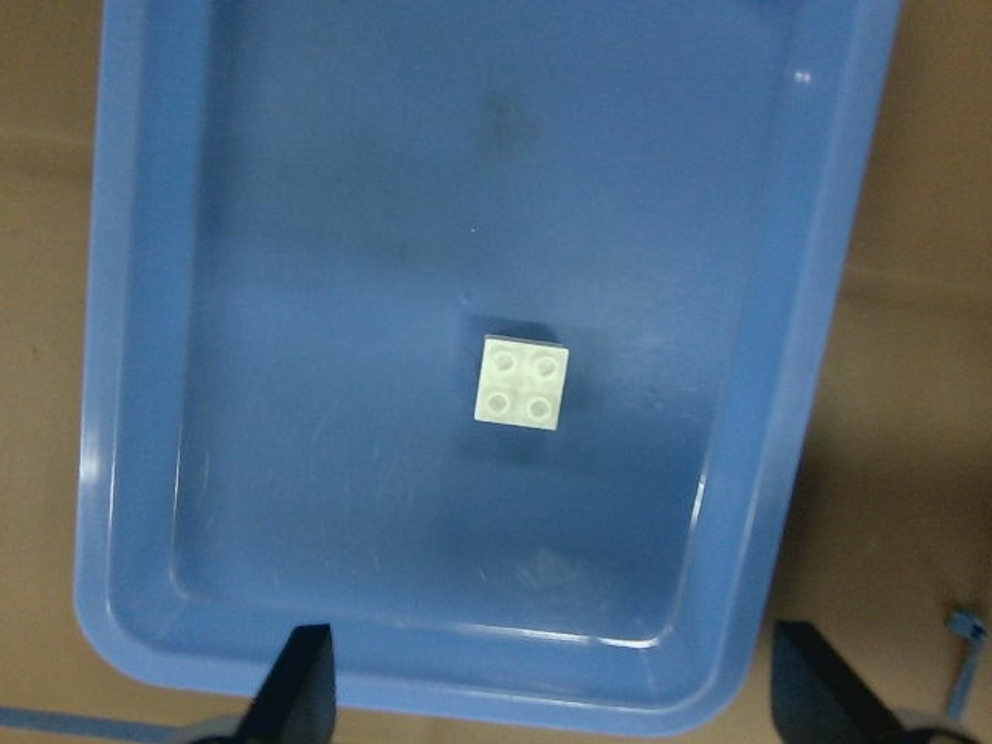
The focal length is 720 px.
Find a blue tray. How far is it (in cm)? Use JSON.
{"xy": [349, 189], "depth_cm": 28.1}
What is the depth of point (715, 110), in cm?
28.0
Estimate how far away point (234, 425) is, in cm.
29.4
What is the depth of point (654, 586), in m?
0.313
